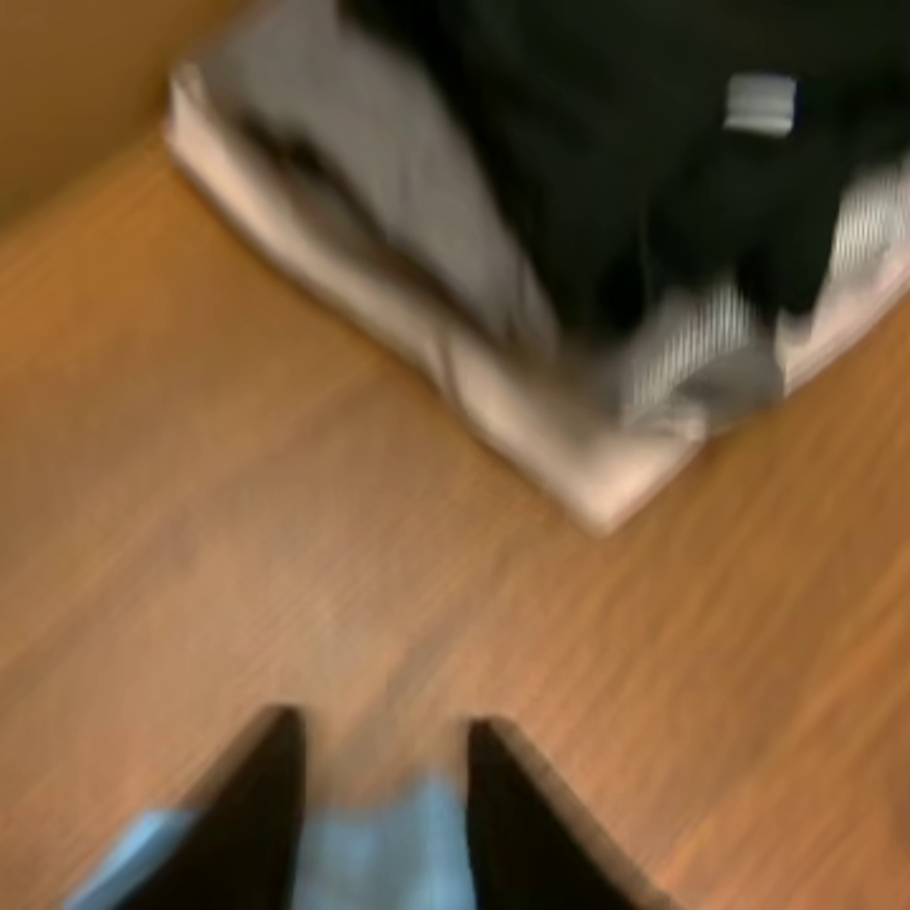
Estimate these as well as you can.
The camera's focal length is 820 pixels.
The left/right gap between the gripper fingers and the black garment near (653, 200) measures 0.08 m right.
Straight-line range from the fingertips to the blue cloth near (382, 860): 0.21 m.
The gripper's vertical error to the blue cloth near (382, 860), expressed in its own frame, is 0.18 m down.
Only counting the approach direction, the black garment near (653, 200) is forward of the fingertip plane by 0.18 m.
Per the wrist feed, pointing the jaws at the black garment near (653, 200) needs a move up.
